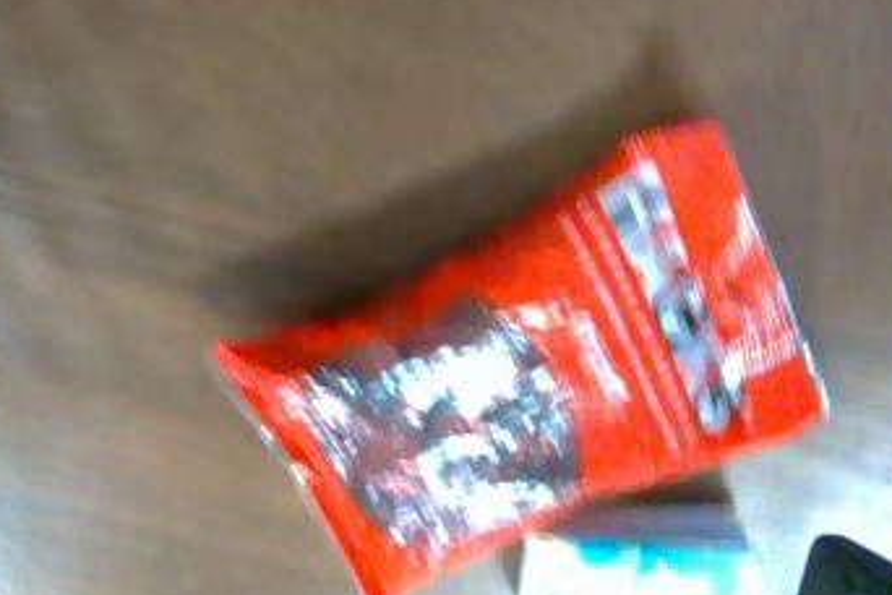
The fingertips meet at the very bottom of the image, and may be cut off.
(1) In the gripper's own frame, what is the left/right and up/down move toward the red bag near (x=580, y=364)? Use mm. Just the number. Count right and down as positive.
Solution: (58, 62)
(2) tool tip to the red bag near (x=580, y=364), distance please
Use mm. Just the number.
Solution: 174
